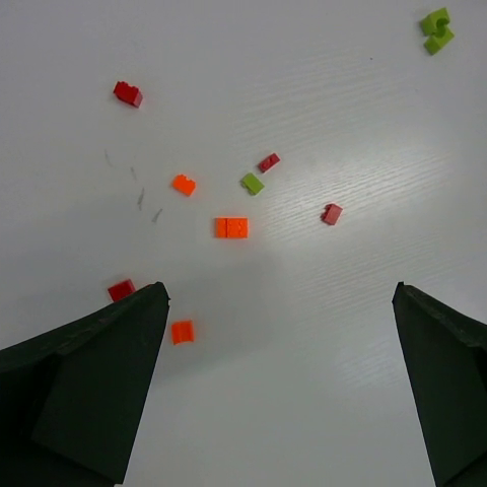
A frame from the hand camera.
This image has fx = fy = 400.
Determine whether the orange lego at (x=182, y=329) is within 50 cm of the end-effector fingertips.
yes
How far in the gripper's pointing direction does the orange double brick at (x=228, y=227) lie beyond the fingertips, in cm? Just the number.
12.7
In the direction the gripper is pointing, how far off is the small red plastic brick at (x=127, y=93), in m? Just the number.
0.189
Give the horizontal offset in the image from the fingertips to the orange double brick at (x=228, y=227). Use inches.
left 1.8
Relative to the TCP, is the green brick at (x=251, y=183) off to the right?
no
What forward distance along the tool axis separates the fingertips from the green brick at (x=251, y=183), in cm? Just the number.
15.8
